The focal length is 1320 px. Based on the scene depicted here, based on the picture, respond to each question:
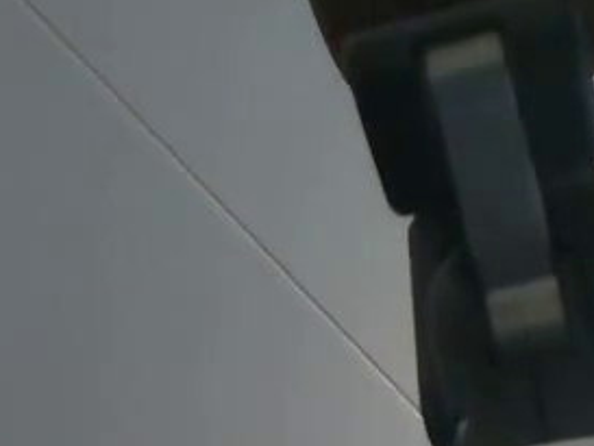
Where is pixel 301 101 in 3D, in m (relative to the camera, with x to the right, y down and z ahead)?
(0.005, -0.133, 1.444)

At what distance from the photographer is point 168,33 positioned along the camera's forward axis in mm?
1388

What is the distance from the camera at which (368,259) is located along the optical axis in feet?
4.981

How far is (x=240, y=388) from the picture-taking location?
4.982ft

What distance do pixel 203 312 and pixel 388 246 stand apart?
226 mm

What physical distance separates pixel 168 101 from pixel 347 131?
202 mm

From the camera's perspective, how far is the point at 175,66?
1.400 m

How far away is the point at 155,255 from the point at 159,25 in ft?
0.825

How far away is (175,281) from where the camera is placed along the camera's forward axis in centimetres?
146.5

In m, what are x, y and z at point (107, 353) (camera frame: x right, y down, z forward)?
(-0.209, 0.144, 1.464)

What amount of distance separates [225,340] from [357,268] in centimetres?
17.3

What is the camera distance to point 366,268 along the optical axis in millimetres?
1521

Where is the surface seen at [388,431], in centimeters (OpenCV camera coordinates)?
(11.0, 25.2, 158.7)

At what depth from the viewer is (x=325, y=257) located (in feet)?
4.934

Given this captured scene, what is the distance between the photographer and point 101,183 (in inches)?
55.72

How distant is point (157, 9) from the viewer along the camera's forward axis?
1378 millimetres

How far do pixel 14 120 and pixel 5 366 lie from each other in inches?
10.58
